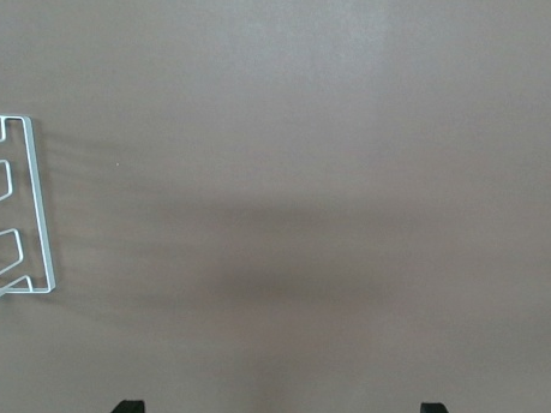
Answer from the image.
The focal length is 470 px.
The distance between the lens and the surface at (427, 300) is 61 cm.
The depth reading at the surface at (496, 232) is 58 cm.
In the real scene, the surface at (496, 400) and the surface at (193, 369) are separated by 44 cm, point to point.
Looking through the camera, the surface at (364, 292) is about 62 cm away.
